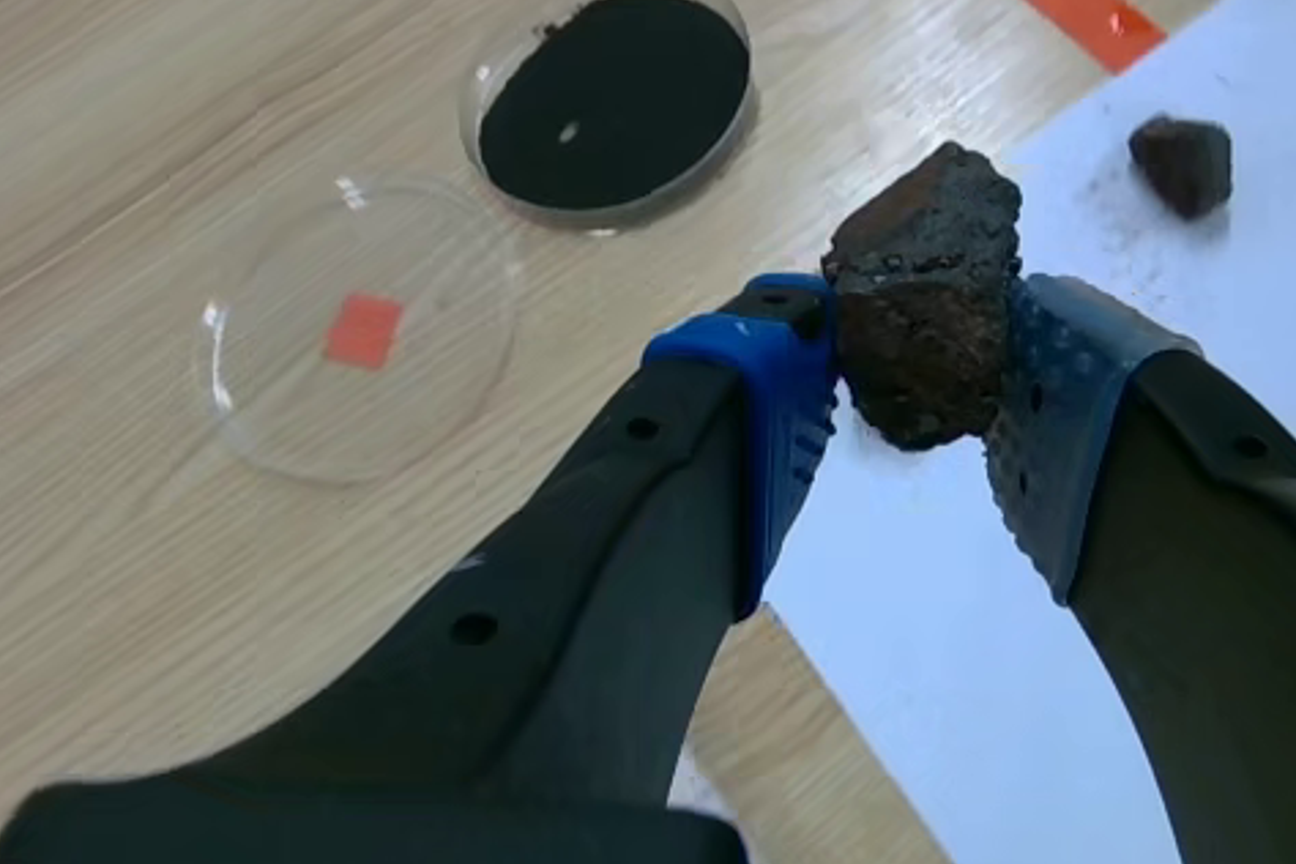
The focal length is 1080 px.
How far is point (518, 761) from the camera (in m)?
0.070
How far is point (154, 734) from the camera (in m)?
0.260
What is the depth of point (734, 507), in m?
0.120
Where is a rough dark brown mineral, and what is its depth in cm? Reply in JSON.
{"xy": [925, 261], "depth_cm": 13.6}
